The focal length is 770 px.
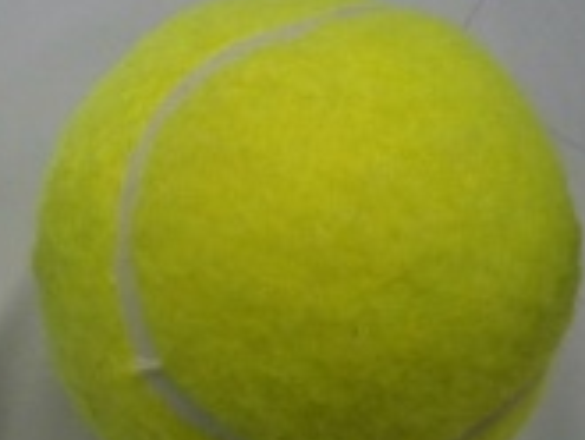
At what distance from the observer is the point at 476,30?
0.564 ft

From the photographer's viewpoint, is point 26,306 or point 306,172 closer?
point 306,172

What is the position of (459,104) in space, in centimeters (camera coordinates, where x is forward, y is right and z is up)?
(7.6, 1.6, 1.1)

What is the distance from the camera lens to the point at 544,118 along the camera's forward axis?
166 mm

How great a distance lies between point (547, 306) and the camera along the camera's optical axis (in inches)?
3.12

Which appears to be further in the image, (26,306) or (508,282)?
(26,306)

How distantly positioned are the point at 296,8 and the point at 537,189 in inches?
1.22

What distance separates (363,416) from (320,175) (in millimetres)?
22

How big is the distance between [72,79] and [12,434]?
0.210ft

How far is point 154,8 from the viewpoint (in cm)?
15.1

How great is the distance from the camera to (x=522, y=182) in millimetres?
77

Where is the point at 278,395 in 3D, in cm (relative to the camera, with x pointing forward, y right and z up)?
(7.0, -0.1, -1.6)

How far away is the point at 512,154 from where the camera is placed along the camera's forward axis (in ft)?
0.26

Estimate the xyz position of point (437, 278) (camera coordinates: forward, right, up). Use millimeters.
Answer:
(70, 13, -5)

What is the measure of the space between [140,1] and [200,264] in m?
0.10

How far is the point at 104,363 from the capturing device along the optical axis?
76mm

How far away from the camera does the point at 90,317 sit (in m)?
0.08

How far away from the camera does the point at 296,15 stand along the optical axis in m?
0.08
